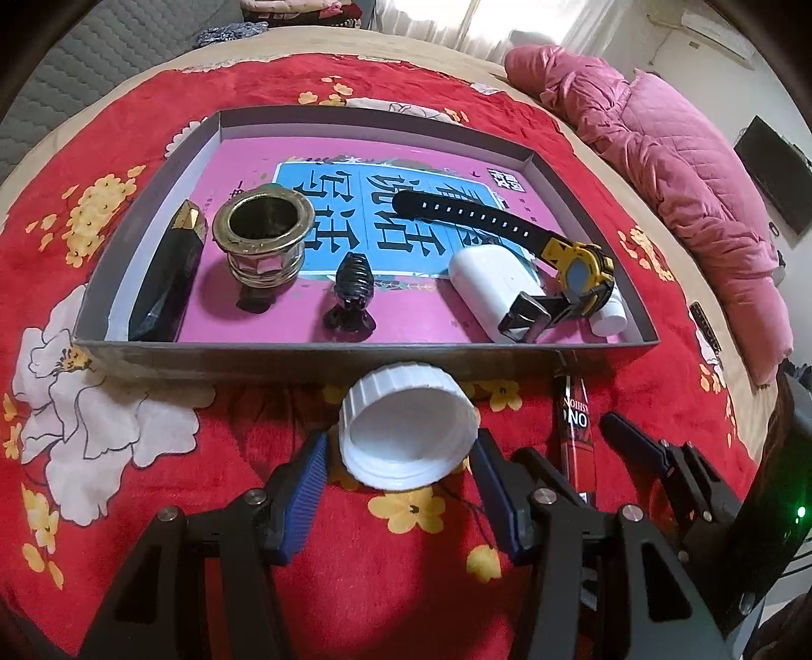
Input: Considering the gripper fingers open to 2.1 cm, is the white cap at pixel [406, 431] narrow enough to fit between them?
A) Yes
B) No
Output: B
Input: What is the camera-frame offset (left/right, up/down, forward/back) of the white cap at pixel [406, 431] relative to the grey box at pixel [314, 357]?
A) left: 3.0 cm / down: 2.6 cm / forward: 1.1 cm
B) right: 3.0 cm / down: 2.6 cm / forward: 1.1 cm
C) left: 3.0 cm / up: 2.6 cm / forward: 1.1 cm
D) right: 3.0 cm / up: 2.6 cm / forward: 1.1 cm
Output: B
